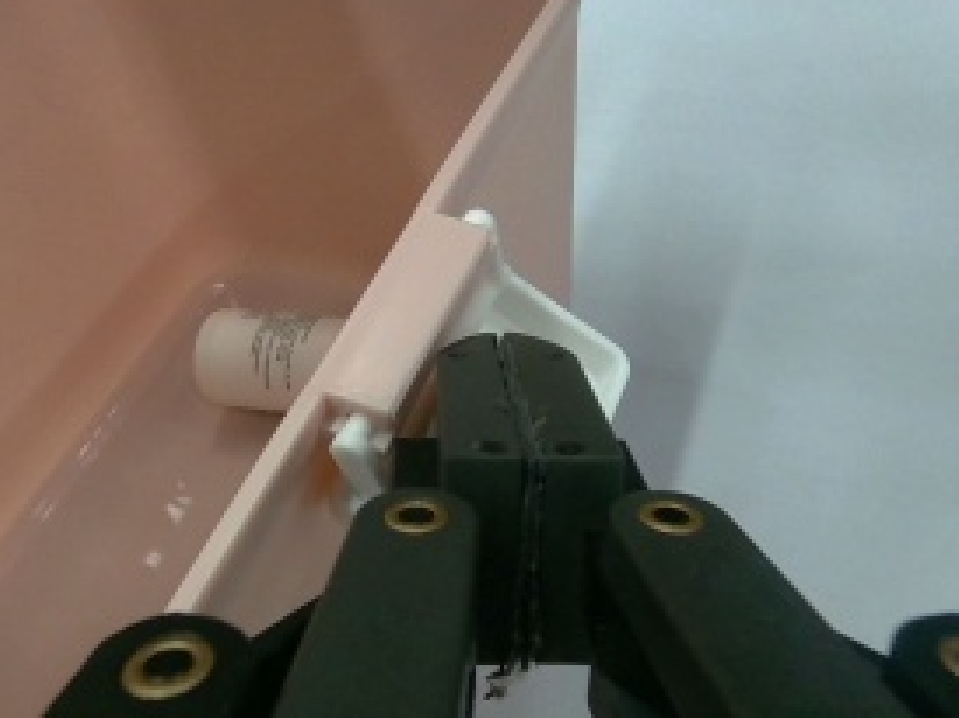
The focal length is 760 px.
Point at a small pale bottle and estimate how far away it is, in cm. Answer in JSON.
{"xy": [267, 355], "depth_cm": 22.6}
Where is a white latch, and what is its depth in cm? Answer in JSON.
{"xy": [533, 316], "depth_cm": 12.5}
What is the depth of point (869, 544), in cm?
20.0
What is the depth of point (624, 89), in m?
0.331
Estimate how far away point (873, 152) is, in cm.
28.7
